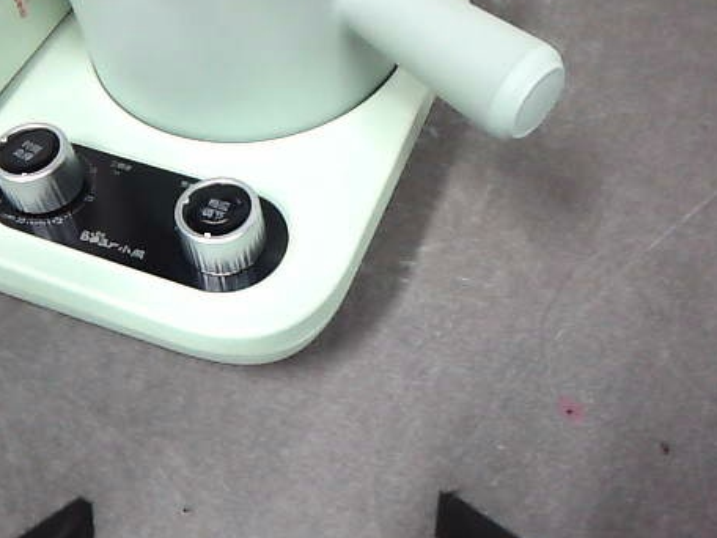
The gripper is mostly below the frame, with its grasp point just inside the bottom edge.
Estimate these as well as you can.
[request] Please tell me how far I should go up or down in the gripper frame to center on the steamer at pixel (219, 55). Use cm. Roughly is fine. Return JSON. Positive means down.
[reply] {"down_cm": -8}
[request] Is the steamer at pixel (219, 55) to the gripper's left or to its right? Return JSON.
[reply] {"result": "left"}
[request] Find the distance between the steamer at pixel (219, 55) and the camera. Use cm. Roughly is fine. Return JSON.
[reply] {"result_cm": 27}
